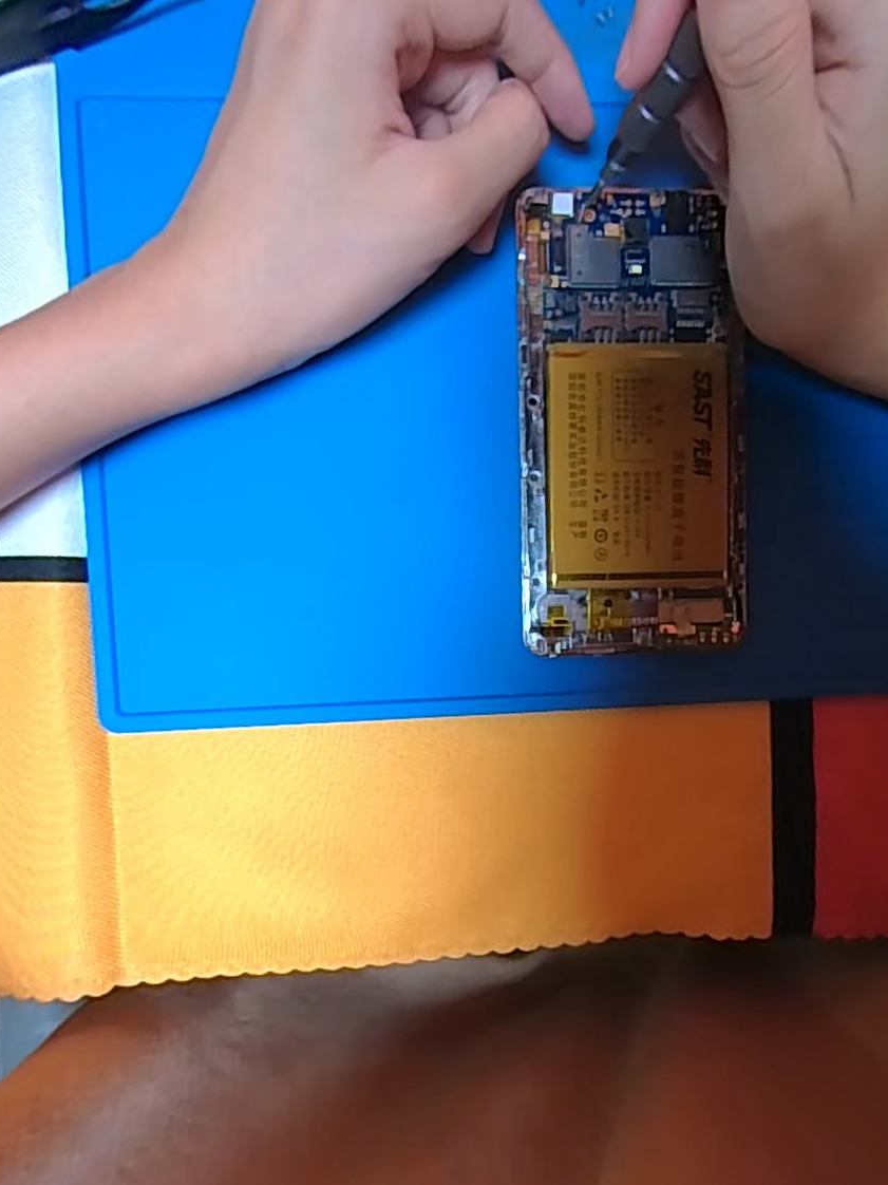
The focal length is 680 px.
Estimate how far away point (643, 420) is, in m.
0.206
